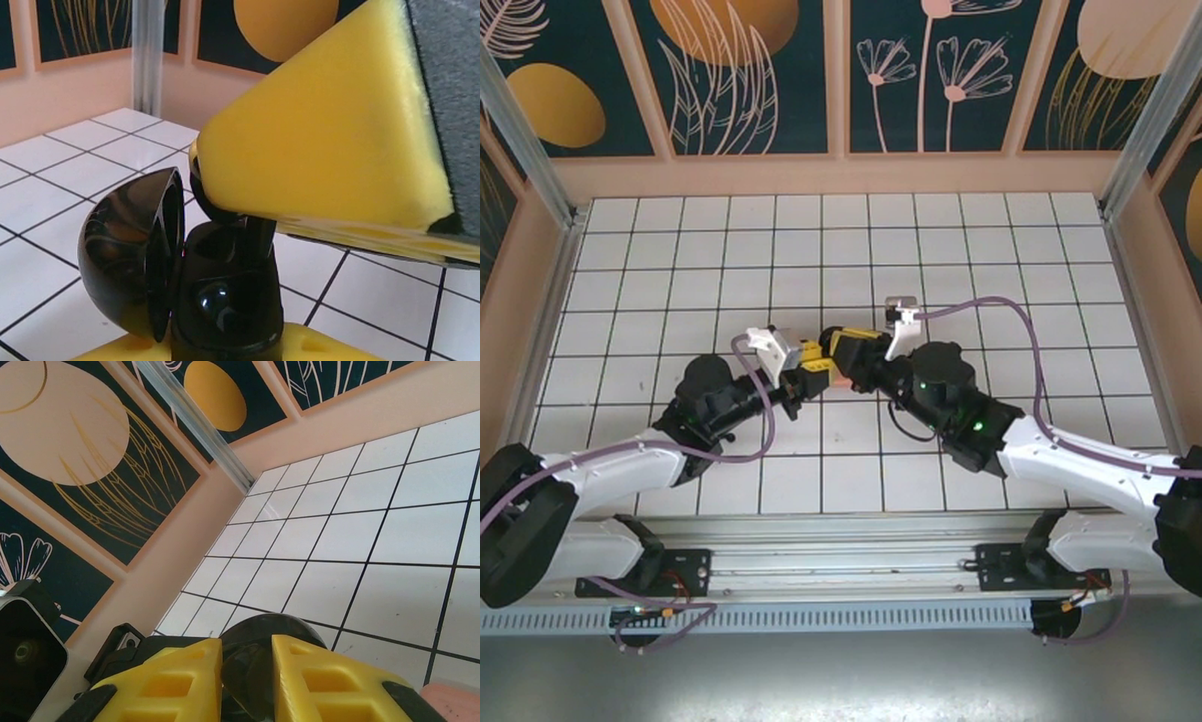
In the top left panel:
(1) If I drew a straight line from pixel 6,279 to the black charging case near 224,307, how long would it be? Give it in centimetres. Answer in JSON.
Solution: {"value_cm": 38.1}
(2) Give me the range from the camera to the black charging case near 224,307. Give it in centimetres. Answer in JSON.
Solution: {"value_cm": 7.8}
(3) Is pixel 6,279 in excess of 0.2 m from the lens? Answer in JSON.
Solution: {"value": true}
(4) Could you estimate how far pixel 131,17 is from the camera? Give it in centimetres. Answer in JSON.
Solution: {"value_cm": 79.0}
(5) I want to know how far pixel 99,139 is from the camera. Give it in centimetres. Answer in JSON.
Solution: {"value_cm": 69.1}
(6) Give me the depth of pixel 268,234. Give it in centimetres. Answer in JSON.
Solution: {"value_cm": 9.2}
